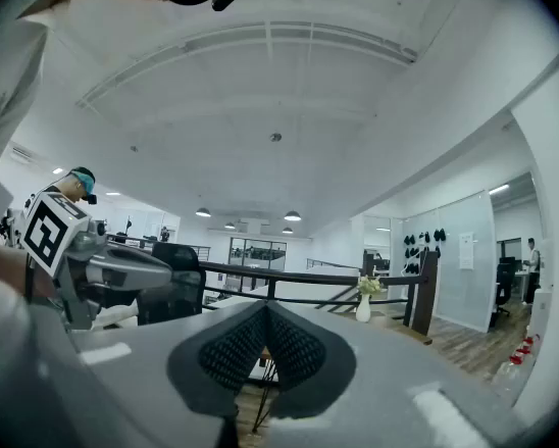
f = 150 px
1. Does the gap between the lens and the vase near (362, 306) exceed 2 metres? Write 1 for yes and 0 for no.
0
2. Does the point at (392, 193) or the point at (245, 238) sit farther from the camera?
point at (245, 238)
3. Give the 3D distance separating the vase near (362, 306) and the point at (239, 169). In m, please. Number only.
3.92
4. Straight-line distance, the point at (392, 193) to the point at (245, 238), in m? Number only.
5.54
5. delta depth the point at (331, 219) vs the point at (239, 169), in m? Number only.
0.66
